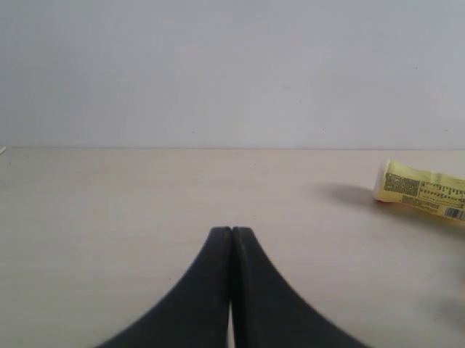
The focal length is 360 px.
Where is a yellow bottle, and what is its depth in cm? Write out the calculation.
Position in the image: (422, 191)
Edges: (418, 208), (430, 171)
Apparent span = sqrt((430 - 418)^2 + (208 - 171)^2) = 39 px
True span ≈ 5.6 cm
Depth = focal length * true span / apparent span = 360 * 5.6 / 39 = 51.7 cm
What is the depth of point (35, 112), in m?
0.671
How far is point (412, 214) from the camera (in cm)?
52.0
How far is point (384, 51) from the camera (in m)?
0.641
